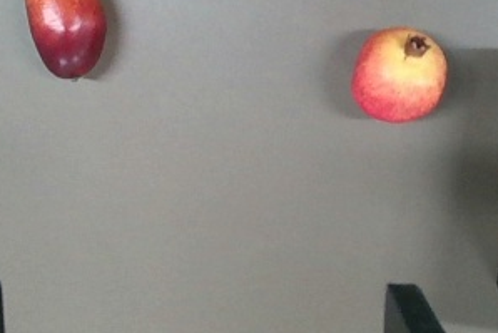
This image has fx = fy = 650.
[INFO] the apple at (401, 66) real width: 6.9 centimeters
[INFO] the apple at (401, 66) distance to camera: 50.7 centimeters
